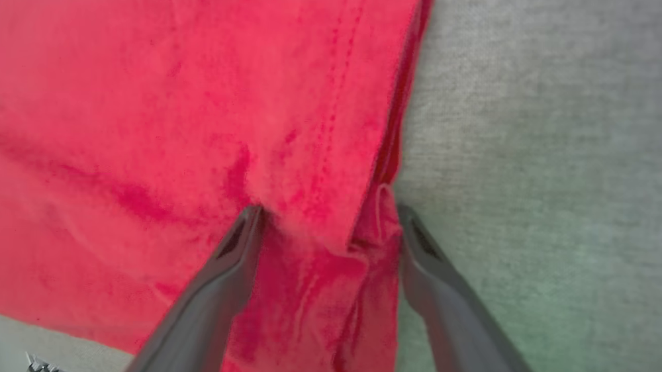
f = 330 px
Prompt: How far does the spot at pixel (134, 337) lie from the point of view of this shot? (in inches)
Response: 5.6

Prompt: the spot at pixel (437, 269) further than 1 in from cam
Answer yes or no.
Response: yes

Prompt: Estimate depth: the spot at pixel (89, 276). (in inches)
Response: 5.6

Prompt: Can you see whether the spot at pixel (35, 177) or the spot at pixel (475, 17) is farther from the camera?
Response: spot at pixel (35, 177)

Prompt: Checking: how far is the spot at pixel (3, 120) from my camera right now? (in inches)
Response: 5.9

